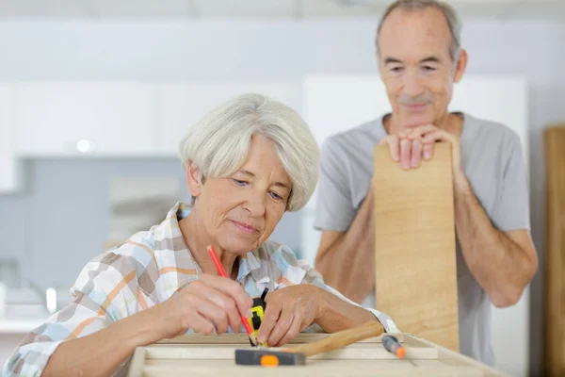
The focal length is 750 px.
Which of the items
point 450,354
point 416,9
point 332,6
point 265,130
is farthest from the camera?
point 332,6

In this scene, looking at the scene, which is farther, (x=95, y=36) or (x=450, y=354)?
(x=95, y=36)

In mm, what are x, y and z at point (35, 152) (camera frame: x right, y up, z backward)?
(-1465, 215, -4422)

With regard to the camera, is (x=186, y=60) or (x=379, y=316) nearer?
(x=379, y=316)

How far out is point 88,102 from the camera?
4414mm

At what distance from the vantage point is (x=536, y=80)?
4.96m

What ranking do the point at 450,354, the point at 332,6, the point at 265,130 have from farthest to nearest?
the point at 332,6
the point at 265,130
the point at 450,354

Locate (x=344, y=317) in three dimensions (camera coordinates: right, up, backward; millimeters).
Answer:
(113, -236, -1368)

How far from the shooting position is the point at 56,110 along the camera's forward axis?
14.5 ft

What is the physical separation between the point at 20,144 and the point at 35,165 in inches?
14.3

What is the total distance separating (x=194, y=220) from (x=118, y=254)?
0.67 ft

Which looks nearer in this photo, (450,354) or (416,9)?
(450,354)

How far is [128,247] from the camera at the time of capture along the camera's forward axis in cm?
131

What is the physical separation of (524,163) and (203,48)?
136 inches

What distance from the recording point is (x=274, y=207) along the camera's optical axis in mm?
1401

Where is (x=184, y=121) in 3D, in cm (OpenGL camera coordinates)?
(-59, 40, -444)

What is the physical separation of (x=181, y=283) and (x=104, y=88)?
3.31 meters

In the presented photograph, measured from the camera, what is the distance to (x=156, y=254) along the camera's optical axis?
1.33 meters

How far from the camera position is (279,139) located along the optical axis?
4.50ft

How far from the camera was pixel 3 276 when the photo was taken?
4707 mm

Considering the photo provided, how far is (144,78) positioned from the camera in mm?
4898

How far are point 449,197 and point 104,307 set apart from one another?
29.4 inches

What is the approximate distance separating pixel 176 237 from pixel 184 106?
3.14m
